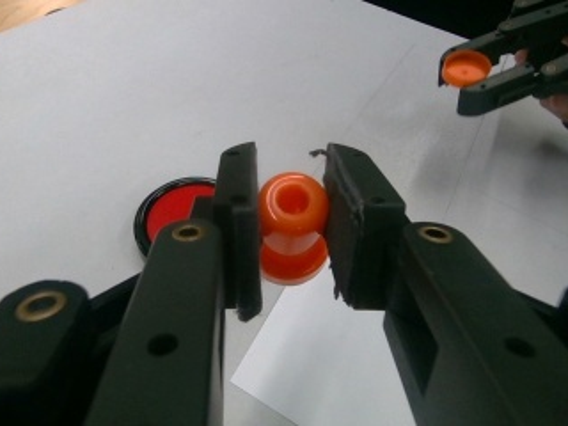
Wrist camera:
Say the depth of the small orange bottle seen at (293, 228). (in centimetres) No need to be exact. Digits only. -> 10
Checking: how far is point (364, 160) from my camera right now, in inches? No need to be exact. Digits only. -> 4
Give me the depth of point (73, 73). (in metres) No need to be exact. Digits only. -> 0.30
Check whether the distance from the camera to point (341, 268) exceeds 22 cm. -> no
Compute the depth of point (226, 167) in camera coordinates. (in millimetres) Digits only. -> 96
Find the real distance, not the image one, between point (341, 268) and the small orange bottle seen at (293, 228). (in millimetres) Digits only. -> 17
